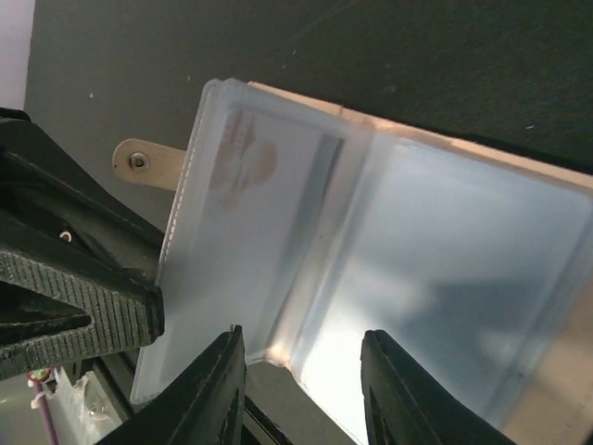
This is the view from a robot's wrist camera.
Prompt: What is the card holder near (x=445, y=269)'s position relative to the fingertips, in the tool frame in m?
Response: right: 0.043 m, up: 0.011 m and forward: 0.022 m

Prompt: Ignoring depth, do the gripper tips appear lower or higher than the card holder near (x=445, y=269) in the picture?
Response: lower

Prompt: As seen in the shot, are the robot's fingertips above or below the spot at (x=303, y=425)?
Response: above

